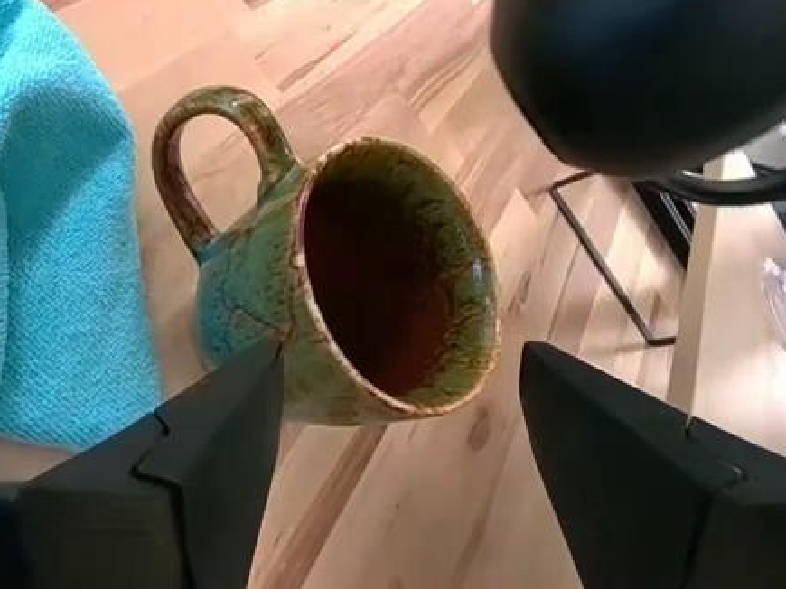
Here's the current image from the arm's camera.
Distance of the brown-lined mug from the lens?
=> 10.7 inches.
How far to the side of the end effector does the brown-lined mug lie?
=> 0.7 inches to the left.
